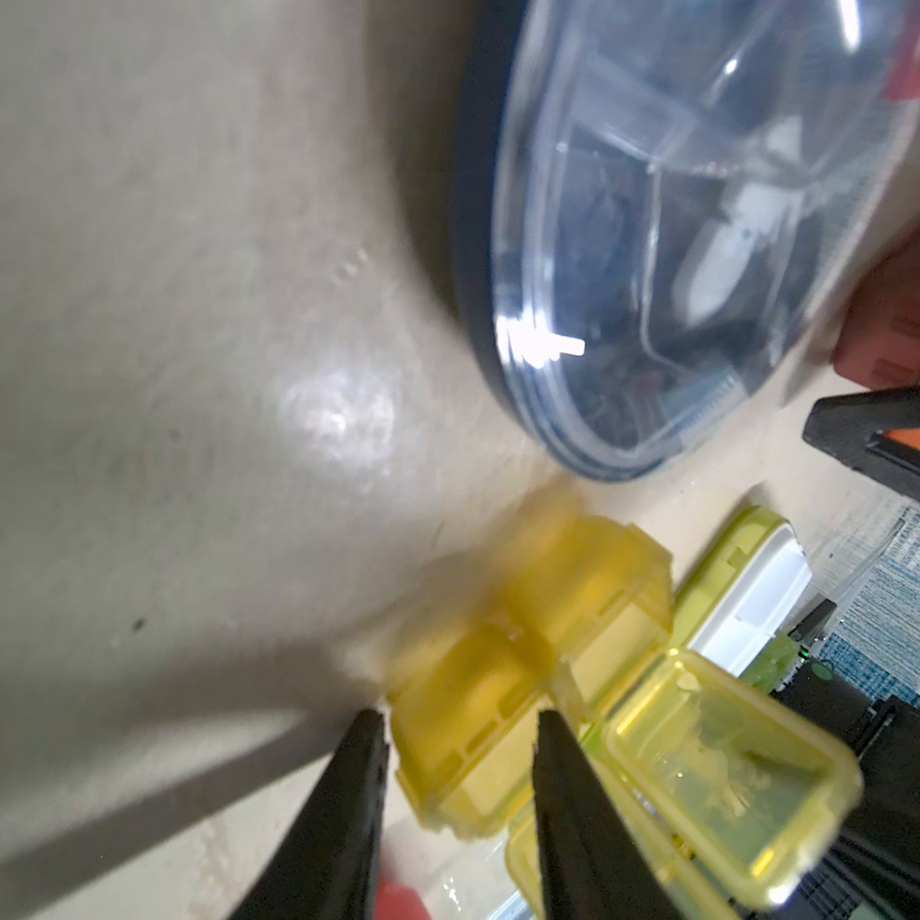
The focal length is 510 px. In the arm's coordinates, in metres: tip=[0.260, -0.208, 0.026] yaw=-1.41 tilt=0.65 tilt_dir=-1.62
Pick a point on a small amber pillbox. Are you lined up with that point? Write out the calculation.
Small amber pillbox: pixel (518, 638)
Going straight down, the gripper lands at: (466, 737)
Offset right in the image ≈ 0.013 m
Offset up in the image ≈ 0.015 m
Image right, in the arm's axes = (cos(yaw), sin(yaw)) = (cos(-1.41), sin(-1.41)) = (0.160, -0.987)
Image up, in the arm's axes = (-sin(yaw), cos(yaw)) = (0.987, 0.160)
Move = offset right * image right + offset up * image up = 0.013 * (0.160, -0.987) + 0.015 * (0.987, 0.160) = (0.017, -0.010) m
Goal = tip + move = (0.260, -0.208) + (0.017, -0.010) = (0.277, -0.218) m
Length of the move = sqrt(0.017^2 + (-0.010)^2) = 0.01972 m
Lined up (within 0.02 m)? 0.01972 < 0.02, so yes
